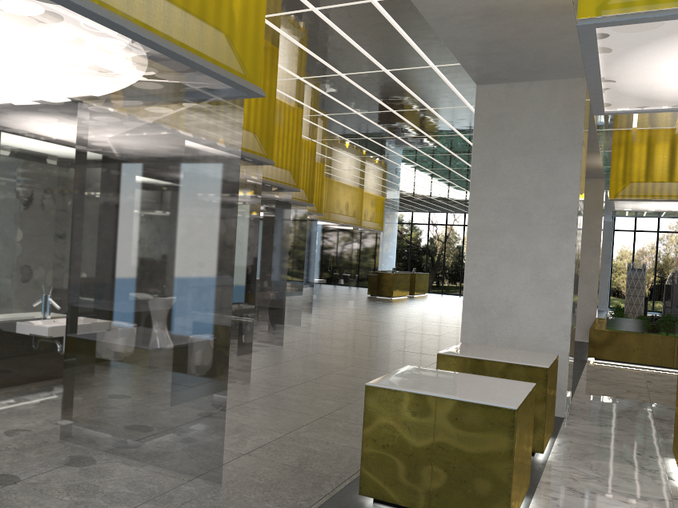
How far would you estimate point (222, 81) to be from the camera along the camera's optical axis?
615 cm

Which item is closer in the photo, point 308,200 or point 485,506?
point 485,506

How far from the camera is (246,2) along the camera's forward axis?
6383mm

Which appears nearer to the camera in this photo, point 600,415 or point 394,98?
point 600,415

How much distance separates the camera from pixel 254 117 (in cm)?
1133

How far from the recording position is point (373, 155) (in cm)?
2482

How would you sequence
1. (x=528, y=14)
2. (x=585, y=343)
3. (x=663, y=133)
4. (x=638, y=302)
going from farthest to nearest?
(x=585, y=343), (x=638, y=302), (x=663, y=133), (x=528, y=14)

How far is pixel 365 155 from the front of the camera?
81.6 feet

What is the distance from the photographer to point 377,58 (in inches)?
500

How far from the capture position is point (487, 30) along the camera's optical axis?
9.53 m

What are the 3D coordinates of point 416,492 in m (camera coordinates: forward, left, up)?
(6.48, -0.65, -2.14)

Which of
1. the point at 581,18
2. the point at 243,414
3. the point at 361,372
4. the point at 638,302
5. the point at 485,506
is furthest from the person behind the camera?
the point at 638,302

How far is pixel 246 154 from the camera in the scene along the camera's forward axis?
1108 centimetres

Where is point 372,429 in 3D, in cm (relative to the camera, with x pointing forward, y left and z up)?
(662, -28, -163)

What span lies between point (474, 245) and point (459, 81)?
3.77m

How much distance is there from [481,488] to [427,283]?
144 ft

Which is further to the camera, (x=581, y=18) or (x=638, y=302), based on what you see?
(x=638, y=302)

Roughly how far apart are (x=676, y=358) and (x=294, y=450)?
13791 mm

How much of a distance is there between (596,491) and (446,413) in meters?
2.67

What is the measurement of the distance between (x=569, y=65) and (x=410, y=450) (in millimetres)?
7103

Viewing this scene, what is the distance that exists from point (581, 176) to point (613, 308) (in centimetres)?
1222

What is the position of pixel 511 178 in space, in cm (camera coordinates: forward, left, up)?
(1225, -274, 124)

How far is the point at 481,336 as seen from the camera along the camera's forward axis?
1235 centimetres
